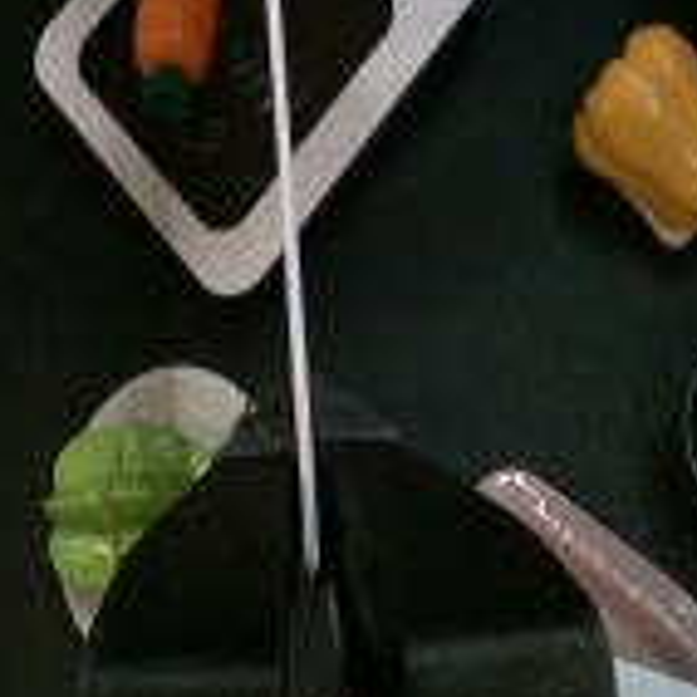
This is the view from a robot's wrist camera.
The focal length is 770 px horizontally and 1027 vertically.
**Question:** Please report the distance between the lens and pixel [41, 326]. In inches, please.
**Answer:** approximately 12.9 inches

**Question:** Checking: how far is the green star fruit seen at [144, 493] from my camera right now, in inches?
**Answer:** approximately 10.7 inches

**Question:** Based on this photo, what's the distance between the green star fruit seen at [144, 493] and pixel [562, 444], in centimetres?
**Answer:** approximately 15.3 centimetres

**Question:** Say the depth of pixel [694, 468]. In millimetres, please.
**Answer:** approximately 260 millimetres

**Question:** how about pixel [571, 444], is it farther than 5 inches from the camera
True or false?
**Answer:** true

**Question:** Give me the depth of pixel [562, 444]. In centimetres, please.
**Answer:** approximately 29.4 centimetres

